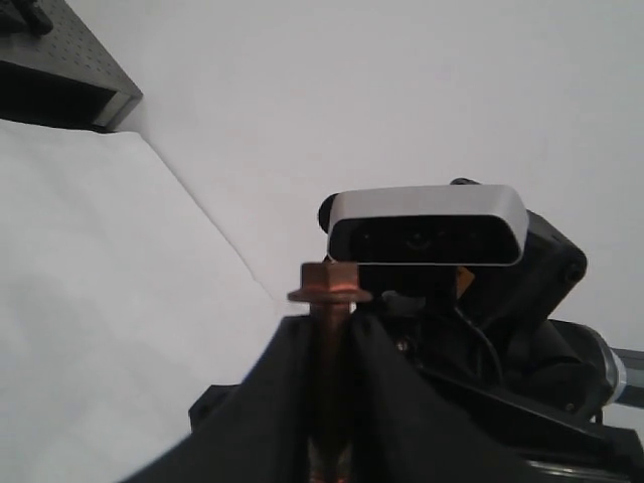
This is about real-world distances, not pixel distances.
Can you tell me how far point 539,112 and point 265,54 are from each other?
39.2 centimetres

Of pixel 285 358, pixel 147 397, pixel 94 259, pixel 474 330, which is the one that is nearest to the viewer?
pixel 285 358

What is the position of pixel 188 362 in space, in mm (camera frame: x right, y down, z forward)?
(-143, 152, 531)

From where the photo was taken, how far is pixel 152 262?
0.601 metres

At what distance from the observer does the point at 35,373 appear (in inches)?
15.21

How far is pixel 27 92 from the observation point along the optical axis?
615 mm

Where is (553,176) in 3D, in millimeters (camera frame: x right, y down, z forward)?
(304, -57, 658)

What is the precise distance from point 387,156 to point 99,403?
0.473m

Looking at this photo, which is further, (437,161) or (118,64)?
(118,64)

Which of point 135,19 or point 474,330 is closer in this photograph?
point 474,330

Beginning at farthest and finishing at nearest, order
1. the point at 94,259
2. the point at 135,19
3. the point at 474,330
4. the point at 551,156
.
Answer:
the point at 135,19, the point at 551,156, the point at 94,259, the point at 474,330

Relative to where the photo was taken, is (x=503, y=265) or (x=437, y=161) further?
(x=437, y=161)

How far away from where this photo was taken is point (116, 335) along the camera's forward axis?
1.566 feet

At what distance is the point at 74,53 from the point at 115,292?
0.389 meters

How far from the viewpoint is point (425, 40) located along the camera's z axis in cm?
67.4

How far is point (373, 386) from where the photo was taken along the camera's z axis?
8.4 centimetres

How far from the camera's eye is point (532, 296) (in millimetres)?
163

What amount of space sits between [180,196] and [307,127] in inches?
8.94

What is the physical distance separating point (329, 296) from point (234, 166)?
69.1 centimetres

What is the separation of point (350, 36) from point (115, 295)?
459 millimetres

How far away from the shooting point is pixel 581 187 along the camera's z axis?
65.2cm

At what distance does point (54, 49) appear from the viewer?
0.668 metres

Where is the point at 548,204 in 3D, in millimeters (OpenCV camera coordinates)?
(300, -20, 665)
